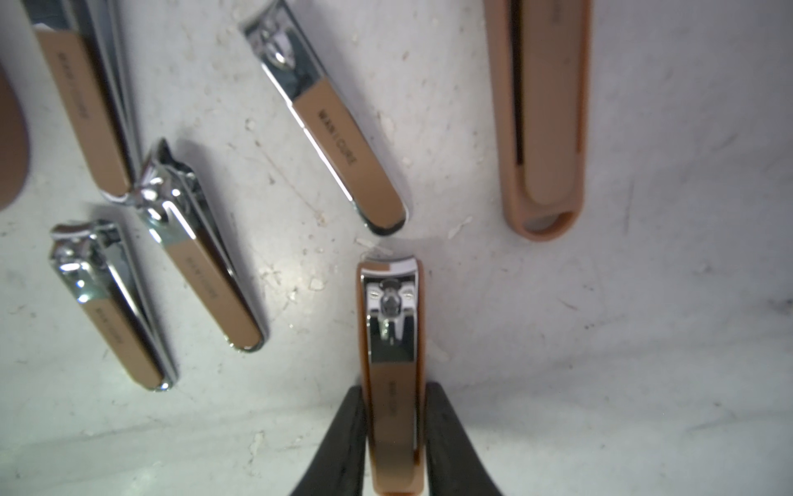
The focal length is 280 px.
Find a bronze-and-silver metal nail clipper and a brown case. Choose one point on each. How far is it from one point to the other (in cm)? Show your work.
Bronze-and-silver metal nail clipper: pixel (282, 48), depth ≈ 6.2 cm
Brown case: pixel (538, 32), depth ≈ 5.6 cm
Offset in the image plane ≈ 5.4 cm
Depth offset = 6.2 - 5.6 = 0.6 cm
Straight-line distance = sqrt(offset in the image plane^2 + depth offset^2) = sqrt(5.4^2 + 0.6^2) = 5.4 cm
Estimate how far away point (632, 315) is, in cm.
8.6
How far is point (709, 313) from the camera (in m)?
0.085
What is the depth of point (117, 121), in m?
0.070
